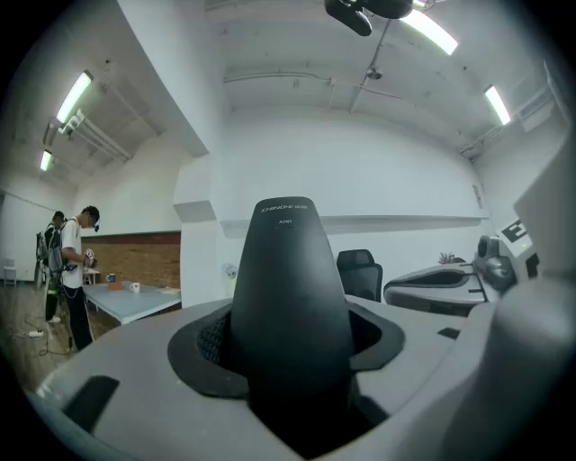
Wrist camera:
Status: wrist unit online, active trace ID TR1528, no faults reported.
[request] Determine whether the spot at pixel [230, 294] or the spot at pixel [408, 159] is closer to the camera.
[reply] I'd say the spot at pixel [230, 294].
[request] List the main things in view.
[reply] Black tapered column, grey-white surface, people, table, mug, office chair, ceiling lights
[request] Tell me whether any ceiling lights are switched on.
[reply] Yes, several are lit.
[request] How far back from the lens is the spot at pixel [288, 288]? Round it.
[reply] Depth: 8 cm.
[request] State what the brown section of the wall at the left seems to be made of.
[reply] Brick
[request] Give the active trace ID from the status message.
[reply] TR1528
